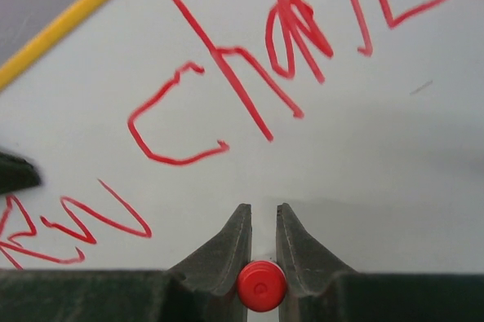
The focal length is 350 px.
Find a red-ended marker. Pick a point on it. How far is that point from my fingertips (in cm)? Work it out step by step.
Where the fingertips would meet: pixel (263, 211), depth ≈ 14.9 cm
Red-ended marker: pixel (261, 282), depth ≈ 8.9 cm
Forward = object depth − fingertip depth = 8.9 − 14.9 = -6.0 cm
Right of the fingertips ≈ 0.0 cm
Down from the fingertips ≈ 1.0 cm
Total distance = √(forward² + right² + down²) = √((-6.0)² + 0.0² + 1.0²) = 6.1 cm
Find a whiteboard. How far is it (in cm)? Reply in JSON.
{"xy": [403, 123], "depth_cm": 16.7}
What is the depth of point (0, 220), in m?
0.178
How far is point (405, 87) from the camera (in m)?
0.159
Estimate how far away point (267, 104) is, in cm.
15.8
